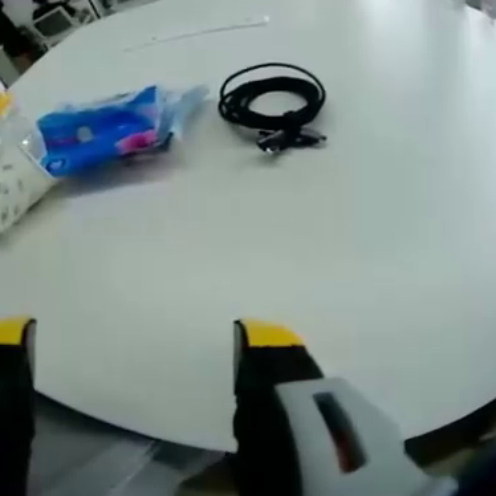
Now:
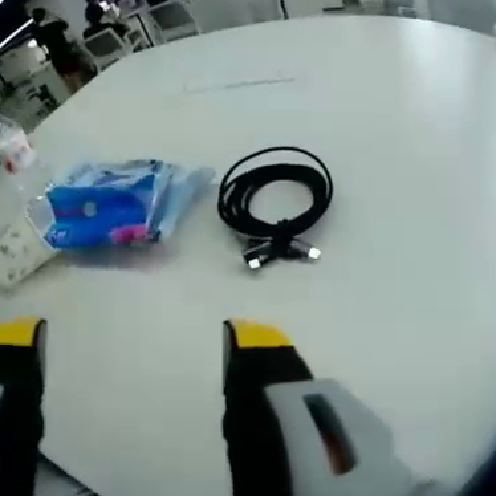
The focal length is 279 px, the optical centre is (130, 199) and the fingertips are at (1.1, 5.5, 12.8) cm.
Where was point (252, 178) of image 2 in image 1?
[246, 91]
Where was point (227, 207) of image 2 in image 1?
[229, 113]
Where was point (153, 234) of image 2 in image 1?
[163, 138]
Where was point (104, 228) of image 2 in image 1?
[106, 145]
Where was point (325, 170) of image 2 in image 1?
[315, 79]
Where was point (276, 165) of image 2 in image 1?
[266, 79]
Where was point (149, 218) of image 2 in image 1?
[157, 124]
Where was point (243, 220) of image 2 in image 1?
[247, 120]
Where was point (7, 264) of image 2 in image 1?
out of view
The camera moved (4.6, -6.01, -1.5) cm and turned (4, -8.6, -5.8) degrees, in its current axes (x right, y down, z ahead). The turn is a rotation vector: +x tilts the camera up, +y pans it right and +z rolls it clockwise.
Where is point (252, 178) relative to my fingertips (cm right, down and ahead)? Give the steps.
Same point in image 1: (246, 91)
Lens distortion: too large to triangulate
Depth by eye ≈ 25.7 cm
Right of the camera ≈ 12.1 cm
Down from the camera ≈ -2.1 cm
From the fingertips = (right, down, depth) − fingertips = (12.1, -2.1, 25.7) − (1.1, 5.5, 12.8) = (11.0, -7.6, 12.9) cm
If I closed now, would that point be between the fingertips? no
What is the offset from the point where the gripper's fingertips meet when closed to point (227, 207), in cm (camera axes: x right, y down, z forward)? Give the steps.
Same point in image 1: (229, 113)
Lens distortion: too large to triangulate
Depth by eye ≈ 23.8 cm
Right of the camera ≈ 8.7 cm
Down from the camera ≈ 0.7 cm
From the fingertips = (right, down, depth) − fingertips = (8.7, 0.7, 23.8) − (1.1, 5.5, 12.8) = (7.6, -4.8, 11.0) cm
If I closed now, would that point be between the fingertips? no
